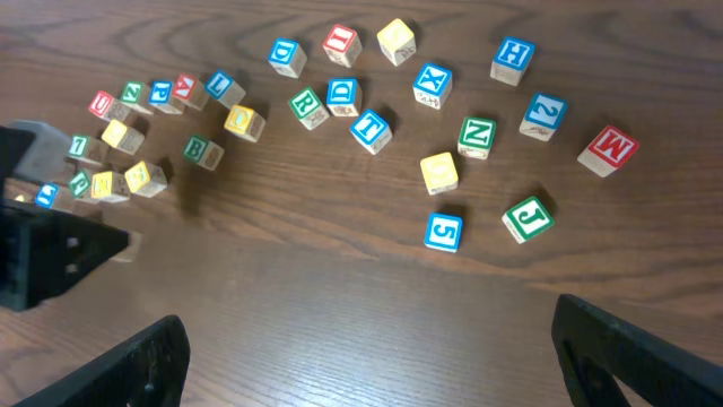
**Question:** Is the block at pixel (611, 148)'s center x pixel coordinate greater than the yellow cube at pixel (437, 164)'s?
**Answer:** yes

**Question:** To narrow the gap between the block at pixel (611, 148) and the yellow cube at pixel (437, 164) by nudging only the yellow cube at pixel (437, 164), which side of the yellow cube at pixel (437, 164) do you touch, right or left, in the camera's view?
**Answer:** left

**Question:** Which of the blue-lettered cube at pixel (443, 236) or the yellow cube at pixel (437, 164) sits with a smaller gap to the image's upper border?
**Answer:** the yellow cube

